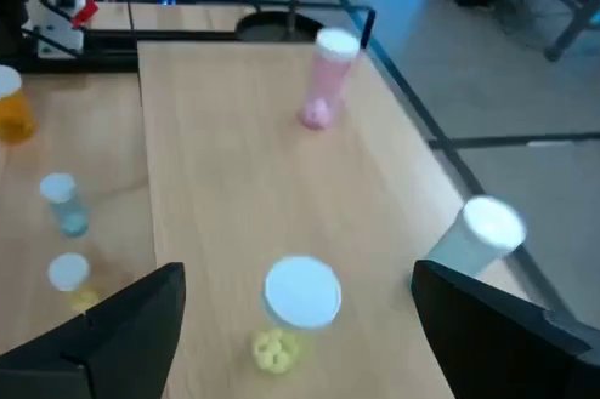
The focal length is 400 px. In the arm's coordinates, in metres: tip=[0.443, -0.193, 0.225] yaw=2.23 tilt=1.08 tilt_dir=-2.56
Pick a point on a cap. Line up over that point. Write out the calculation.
Cap: pixel (301, 295)
Spot straight below the gripper: (293, 319)
Offset right in the picture: about 0.003 m
Offset up in the picture: about 0.009 m
Picture right, in the arm's axes = (cos(yaw), sin(yaw)) = (cos(2.23), sin(2.23)) = (-0.612, 0.790)
Picture up, in the arm's axes = (-sin(yaw), cos(yaw)) = (-0.790, -0.612)
Move = offset right * picture right + offset up * picture up = 0.003 * (-0.612, 0.790) + 0.009 * (-0.790, -0.612) = (-0.009, -0.003) m
Target = tip + move = (0.443, -0.193) + (-0.009, -0.003) = (0.434, -0.196) m
Length of the move = sqrt((-0.009)^2 + (-0.003)^2) = 0.009 m
Already lined up (within 0.02 m)? 0.009 < 0.02, so yes
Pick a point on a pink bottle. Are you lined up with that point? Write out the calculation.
Pink bottle: pixel (337, 41)
Spot straight below the gripper: (293, 319)
Offset right in the picture: about 0.032 m
Offset up in the picture: about 0.178 m
Picture right, in the arm's axes = (cos(yaw), sin(yaw)) = (cos(2.23), sin(2.23)) = (-0.612, 0.790)
Picture up, in the arm's axes = (-sin(yaw), cos(yaw)) = (-0.790, -0.612)
Move = offset right * picture right + offset up * picture up = 0.032 * (-0.612, 0.790) + 0.178 * (-0.790, -0.612) = (-0.160, -0.084) m
Target = tip + move = (0.443, -0.193) + (-0.160, -0.084) = (0.283, -0.277) m
Length of the move = sqrt((-0.160)^2 + (-0.084)^2) = 0.181 m
Lined up (within 0.02 m)? 0.181 >= 0.02, so no
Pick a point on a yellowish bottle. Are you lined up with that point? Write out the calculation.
Yellowish bottle: pixel (69, 267)
Spot straight below the gripper: (293, 319)
Offset right in the picture: about -0.131 m
Offset up in the picture: about 0.099 m
Picture right, in the arm's axes = (cos(yaw), sin(yaw)) = (cos(2.23), sin(2.23)) = (-0.612, 0.790)
Picture up, in the arm's axes = (-sin(yaw), cos(yaw)) = (-0.790, -0.612)
Move = offset right * picture right + offset up * picture up = -0.131 * (-0.612, 0.790) + 0.099 * (-0.790, -0.612) = (0.002, -0.164) m
Target = tip + move = (0.443, -0.193) + (0.002, -0.164) = (0.445, -0.357) m
Length of the move = sqrt(0.002^2 + (-0.164)^2) = 0.164 m
Lined up (within 0.02 m)? 0.164 >= 0.02, so no
